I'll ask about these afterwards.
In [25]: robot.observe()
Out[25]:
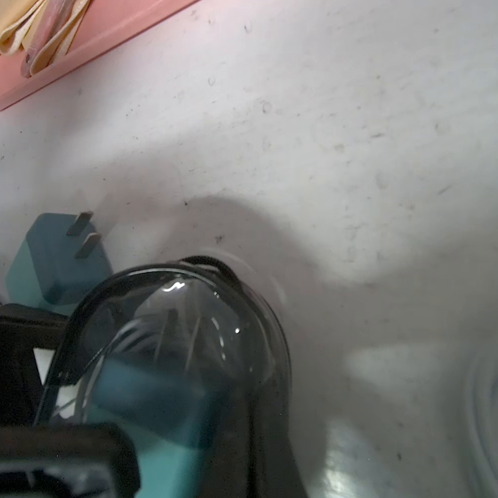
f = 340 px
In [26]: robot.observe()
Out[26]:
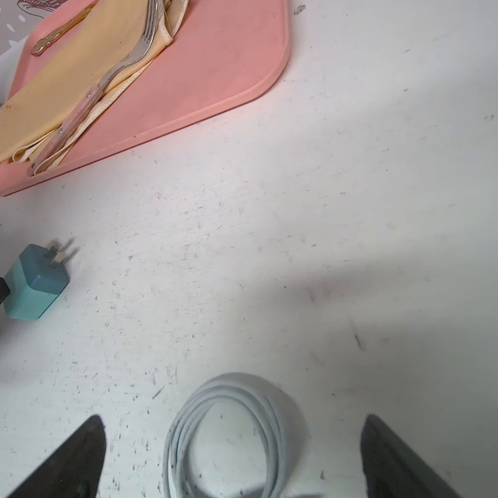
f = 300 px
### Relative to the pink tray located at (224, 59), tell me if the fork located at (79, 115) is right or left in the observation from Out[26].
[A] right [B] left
B

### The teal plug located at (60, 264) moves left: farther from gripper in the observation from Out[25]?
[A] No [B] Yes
B

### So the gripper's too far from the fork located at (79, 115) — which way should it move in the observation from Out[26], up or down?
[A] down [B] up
B

